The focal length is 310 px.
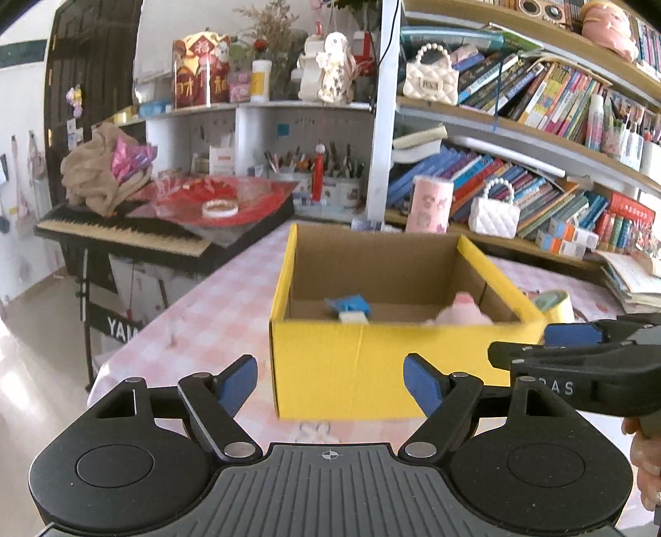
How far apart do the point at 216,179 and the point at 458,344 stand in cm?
78.2

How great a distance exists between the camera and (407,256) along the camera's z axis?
1.363 ft

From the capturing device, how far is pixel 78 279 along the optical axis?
939 mm

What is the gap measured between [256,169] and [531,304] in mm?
832

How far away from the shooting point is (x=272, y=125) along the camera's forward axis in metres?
0.93

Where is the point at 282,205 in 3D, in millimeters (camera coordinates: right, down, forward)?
(-119, -190, 714)

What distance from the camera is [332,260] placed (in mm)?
413

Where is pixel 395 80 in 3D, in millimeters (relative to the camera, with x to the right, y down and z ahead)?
(138, -446, 556)

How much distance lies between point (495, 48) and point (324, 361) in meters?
0.77

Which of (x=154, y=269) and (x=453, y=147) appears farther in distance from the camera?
(x=154, y=269)

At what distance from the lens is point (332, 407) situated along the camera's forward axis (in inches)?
10.14

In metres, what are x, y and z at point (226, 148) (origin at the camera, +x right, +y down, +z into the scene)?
(-0.320, -0.417, 0.834)

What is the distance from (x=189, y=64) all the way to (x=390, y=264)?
780 millimetres

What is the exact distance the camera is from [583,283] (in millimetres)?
587

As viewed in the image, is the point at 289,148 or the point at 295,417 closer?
the point at 295,417

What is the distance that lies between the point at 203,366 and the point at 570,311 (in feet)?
1.59

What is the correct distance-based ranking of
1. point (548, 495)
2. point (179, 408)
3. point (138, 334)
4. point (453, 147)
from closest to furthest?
point (548, 495) < point (179, 408) < point (138, 334) < point (453, 147)

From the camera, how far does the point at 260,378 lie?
1.015 feet

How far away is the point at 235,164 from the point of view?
824mm

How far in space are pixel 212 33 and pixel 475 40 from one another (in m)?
0.69

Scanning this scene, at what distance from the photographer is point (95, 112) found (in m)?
1.11

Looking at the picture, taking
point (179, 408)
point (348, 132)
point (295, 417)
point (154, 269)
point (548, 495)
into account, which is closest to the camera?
point (548, 495)

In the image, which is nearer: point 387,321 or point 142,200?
point 387,321
